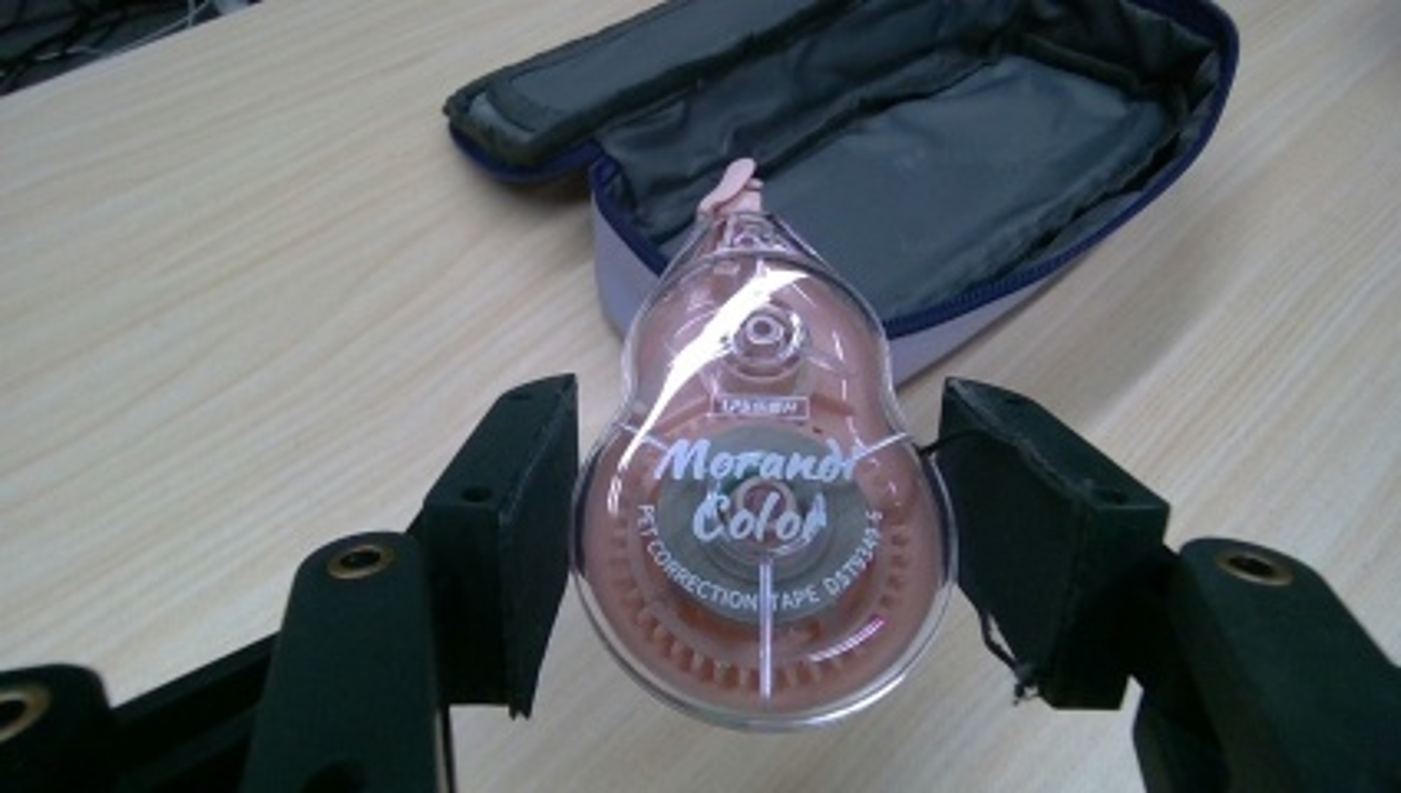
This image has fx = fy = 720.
Operator: Verify: width of the pink correction tape dispenser > 2 centimetres?
Robot: yes
Operator: Work out how far the pink correction tape dispenser is from the camera's viewpoint.
Robot: 7.9 centimetres
